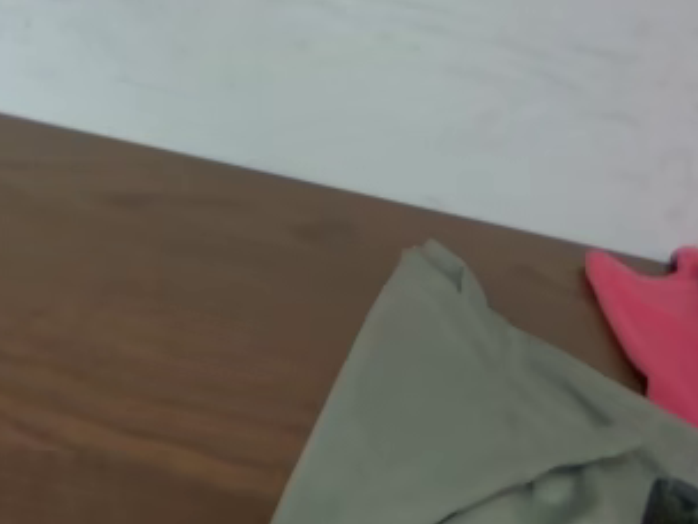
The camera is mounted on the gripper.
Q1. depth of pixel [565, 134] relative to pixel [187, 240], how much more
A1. 10.4 centimeters

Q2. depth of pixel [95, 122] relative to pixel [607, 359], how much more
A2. 10.5 centimeters

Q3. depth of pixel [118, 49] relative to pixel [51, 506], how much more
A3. 27.9 centimeters

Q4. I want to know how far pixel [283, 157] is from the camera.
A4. 60.0 centimeters

